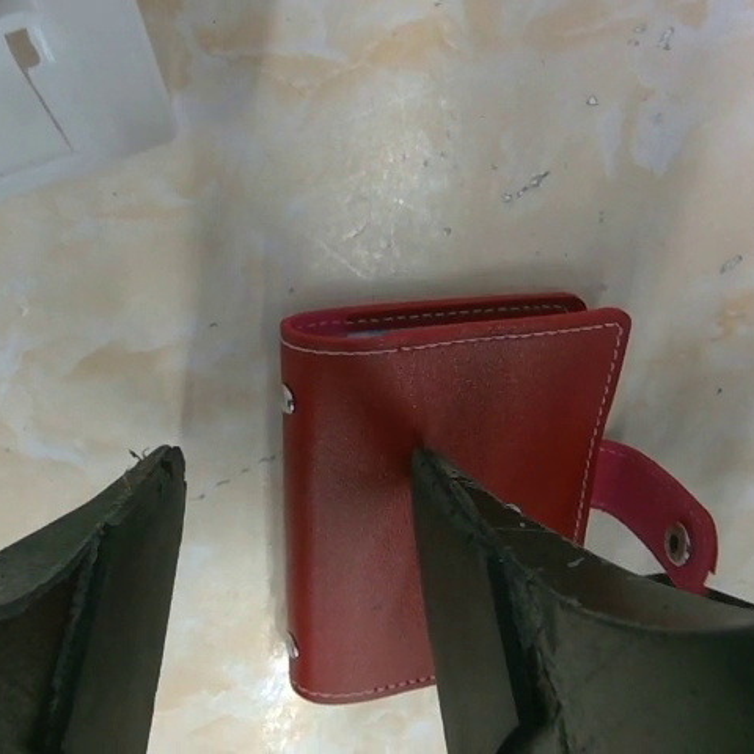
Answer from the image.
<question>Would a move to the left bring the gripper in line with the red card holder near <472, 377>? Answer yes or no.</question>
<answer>No</answer>
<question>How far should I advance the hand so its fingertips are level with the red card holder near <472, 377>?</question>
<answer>12 mm</answer>
